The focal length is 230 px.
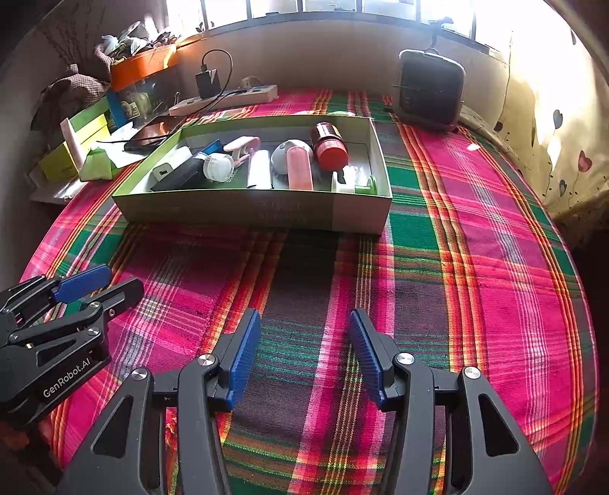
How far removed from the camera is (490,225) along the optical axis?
0.541 feet

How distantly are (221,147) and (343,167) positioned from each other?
0.467 ft

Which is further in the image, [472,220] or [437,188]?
[437,188]

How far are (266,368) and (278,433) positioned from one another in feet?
0.117

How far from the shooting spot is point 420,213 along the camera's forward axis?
176mm

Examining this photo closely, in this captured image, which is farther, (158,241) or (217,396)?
(158,241)

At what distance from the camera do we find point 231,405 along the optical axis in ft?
0.205

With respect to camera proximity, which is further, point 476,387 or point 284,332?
point 284,332

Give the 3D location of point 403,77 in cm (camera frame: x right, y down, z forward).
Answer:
(15.5, -27.4, 25.9)

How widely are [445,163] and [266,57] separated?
51.1 centimetres

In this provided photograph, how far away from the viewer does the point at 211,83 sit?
0.378 m

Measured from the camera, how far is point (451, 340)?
0.363 ft

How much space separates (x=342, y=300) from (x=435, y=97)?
0.347 metres

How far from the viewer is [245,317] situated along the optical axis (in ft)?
0.350

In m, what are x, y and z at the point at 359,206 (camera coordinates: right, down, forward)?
(0.035, -0.031, 0.143)

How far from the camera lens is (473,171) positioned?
0.224m

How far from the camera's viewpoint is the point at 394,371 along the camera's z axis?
0.239ft

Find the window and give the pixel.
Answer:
(342,7)
